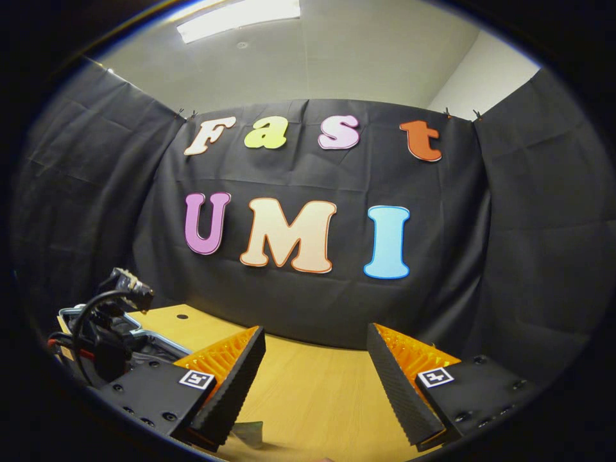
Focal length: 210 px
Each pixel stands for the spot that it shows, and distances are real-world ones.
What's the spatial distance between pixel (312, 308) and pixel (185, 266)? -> 24.0 inches
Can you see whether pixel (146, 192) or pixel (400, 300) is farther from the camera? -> pixel (146, 192)
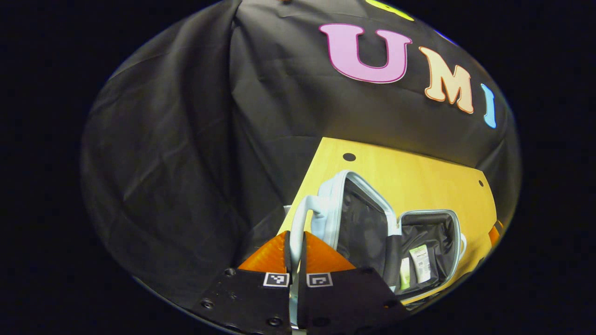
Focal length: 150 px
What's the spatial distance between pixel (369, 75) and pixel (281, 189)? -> 35.6 inches
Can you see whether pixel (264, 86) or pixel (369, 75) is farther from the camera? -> pixel (264, 86)
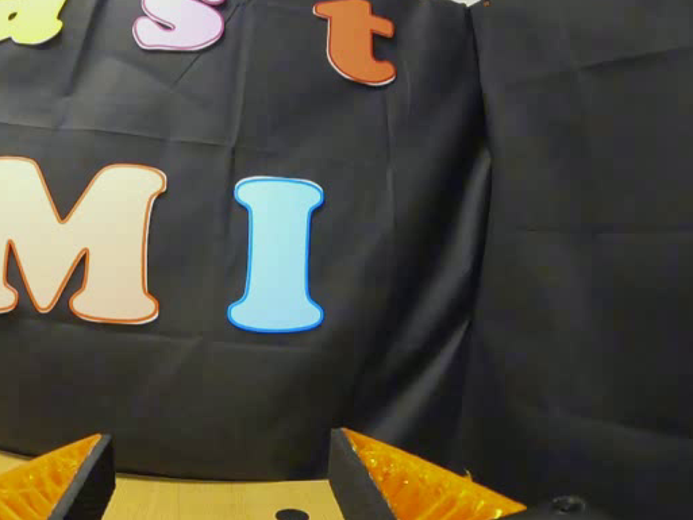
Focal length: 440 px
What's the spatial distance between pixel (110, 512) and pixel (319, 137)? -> 33.3 inches
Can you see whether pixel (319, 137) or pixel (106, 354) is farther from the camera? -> pixel (319, 137)
